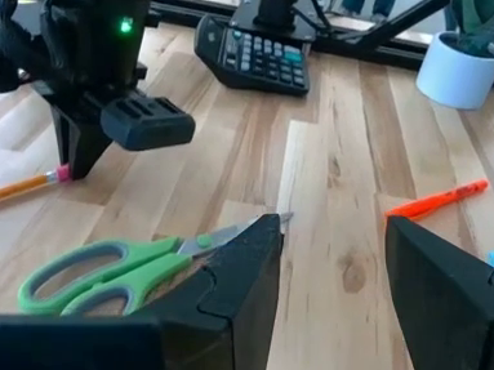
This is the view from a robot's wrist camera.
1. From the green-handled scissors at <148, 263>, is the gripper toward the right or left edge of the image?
right
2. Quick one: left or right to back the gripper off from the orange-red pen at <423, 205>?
left
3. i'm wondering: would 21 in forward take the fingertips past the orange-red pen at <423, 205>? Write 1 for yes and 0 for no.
1
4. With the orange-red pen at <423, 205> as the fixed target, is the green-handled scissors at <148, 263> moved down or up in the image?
up
